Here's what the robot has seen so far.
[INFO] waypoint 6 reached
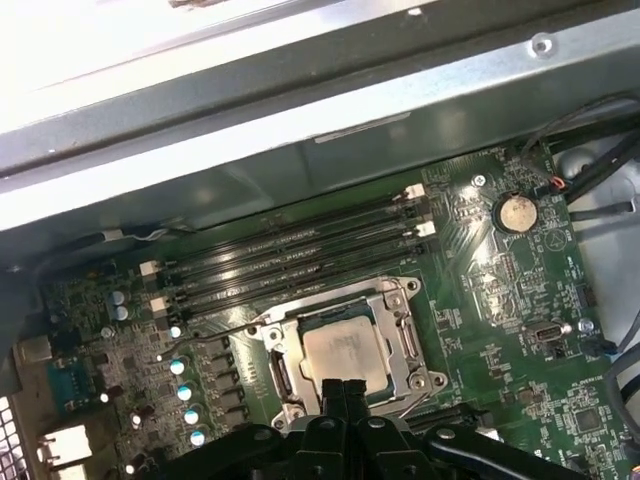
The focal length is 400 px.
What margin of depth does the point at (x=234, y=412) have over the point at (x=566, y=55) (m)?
about 0.144 metres
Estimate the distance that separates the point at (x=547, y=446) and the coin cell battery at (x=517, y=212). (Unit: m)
about 0.133 metres
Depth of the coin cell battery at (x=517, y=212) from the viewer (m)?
about 0.216 metres
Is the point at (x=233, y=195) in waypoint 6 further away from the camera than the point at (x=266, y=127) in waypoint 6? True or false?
true
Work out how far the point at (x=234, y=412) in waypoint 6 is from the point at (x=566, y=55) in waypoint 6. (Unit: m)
about 0.216 metres
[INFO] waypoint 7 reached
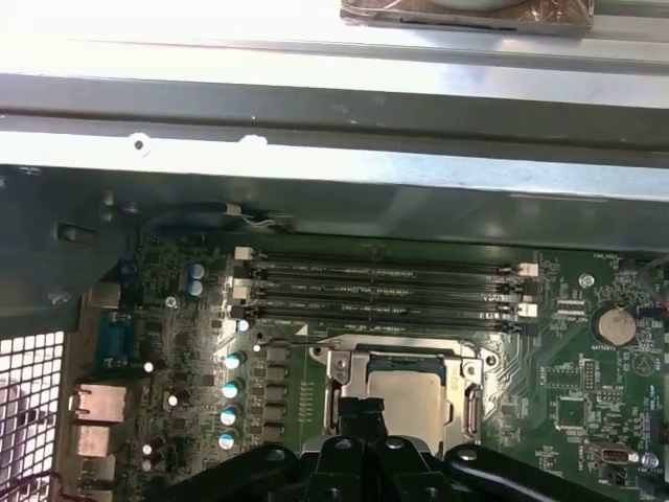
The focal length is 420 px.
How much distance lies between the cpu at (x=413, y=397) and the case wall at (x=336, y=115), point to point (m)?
about 0.173 metres
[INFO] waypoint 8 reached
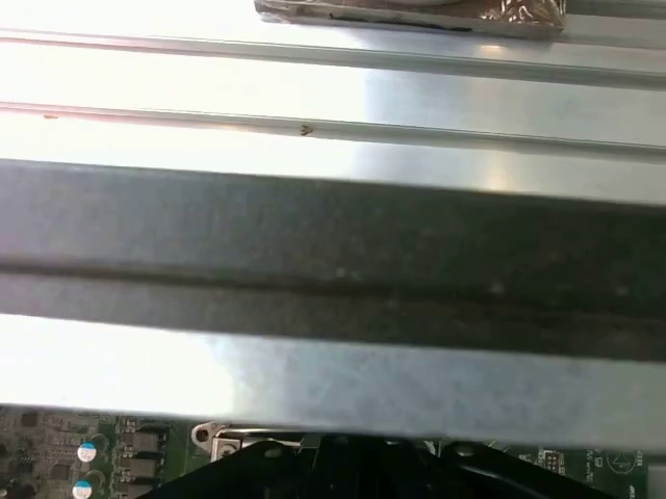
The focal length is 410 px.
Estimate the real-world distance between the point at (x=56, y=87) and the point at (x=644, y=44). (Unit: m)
about 0.311 metres
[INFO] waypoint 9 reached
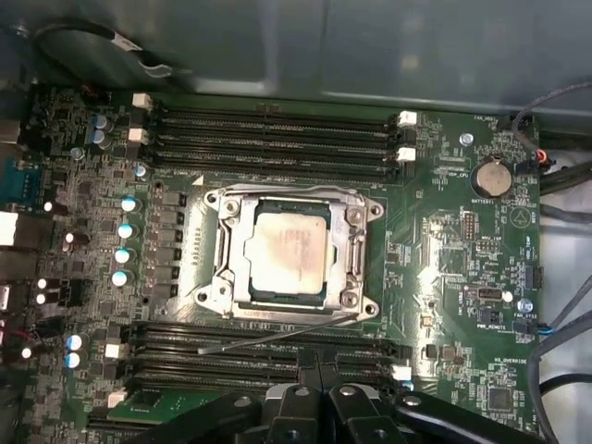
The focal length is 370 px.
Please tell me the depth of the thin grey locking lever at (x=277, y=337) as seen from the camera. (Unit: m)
about 0.201 metres
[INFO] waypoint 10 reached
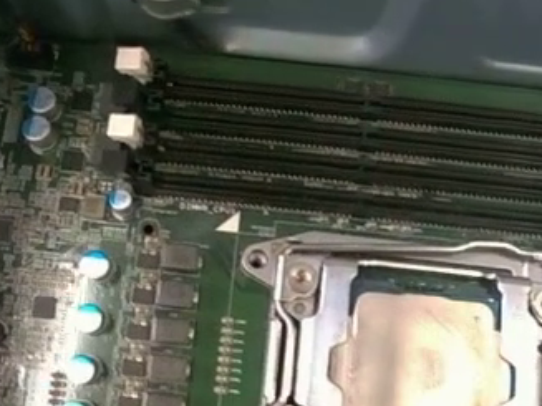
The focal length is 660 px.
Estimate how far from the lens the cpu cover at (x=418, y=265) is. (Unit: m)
about 0.188 metres
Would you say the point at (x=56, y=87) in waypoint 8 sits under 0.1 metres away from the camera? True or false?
false
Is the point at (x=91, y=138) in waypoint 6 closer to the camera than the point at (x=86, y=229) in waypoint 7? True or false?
true
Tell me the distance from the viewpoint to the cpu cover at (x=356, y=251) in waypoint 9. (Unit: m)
about 0.203 metres
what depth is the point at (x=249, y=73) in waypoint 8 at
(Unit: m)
about 0.215 metres
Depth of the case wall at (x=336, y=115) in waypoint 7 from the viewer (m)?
about 0.081 metres
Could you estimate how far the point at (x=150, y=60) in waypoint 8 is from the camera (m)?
about 0.215 metres
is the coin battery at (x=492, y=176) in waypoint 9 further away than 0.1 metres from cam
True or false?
true
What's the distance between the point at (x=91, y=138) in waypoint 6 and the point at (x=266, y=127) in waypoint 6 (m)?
about 0.034 metres
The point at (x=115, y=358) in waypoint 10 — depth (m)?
about 0.178 metres
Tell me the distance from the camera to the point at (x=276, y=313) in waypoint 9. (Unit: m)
about 0.203 metres
